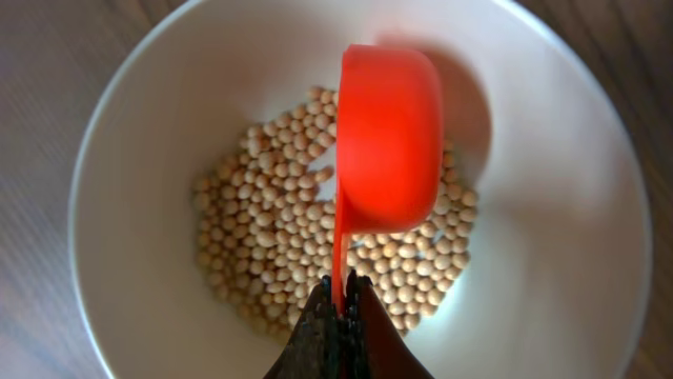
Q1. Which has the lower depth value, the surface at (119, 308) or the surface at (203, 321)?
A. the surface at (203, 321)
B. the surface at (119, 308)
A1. B

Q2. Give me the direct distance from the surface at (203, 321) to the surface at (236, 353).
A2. 2.2 cm

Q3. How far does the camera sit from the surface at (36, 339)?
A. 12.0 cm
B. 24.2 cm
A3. B

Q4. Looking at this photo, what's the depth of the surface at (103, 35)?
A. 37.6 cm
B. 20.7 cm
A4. B

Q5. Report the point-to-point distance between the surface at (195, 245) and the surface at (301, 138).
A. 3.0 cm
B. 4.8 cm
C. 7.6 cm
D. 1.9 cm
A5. C

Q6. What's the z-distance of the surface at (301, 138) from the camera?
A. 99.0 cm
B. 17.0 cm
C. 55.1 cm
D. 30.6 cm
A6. B

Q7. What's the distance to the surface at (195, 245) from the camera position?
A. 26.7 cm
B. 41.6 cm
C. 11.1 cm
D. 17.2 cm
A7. D

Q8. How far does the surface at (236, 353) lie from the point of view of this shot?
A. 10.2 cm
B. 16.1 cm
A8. B

